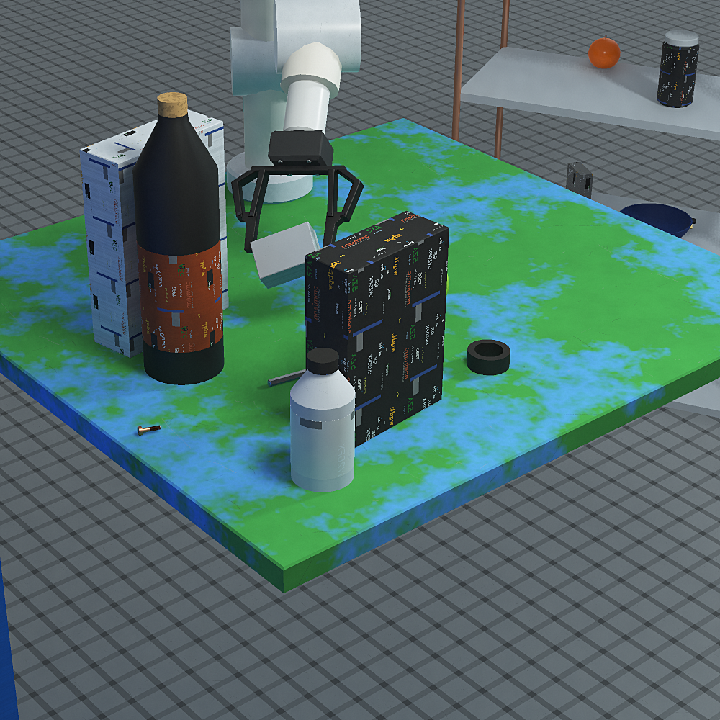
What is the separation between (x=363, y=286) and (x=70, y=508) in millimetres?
1749

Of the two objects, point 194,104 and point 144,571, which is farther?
point 194,104

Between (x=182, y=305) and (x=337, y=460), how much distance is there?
0.872 feet

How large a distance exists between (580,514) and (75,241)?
56.98 inches

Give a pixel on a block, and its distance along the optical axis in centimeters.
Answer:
[284,254], 182.5 centimeters

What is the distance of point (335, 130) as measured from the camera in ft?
16.18

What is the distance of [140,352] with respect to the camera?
1.84m

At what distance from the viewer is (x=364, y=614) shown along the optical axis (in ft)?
9.63

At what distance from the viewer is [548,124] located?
499.4 centimetres

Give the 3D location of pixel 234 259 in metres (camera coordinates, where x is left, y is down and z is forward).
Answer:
(0.156, -0.125, 2.048)

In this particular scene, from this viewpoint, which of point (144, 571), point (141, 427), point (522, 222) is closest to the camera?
point (141, 427)

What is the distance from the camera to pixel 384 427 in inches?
66.97

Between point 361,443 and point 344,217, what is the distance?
0.944 feet

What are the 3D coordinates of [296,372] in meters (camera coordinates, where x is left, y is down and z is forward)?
(0.069, 0.014, 1.793)

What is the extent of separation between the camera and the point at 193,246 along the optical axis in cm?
170.4

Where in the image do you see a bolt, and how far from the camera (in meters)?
(147, 429), 1.690 meters

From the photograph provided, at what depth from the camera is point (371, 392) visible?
1.66 metres

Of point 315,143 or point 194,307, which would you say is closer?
point 194,307

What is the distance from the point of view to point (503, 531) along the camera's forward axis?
124.38 inches
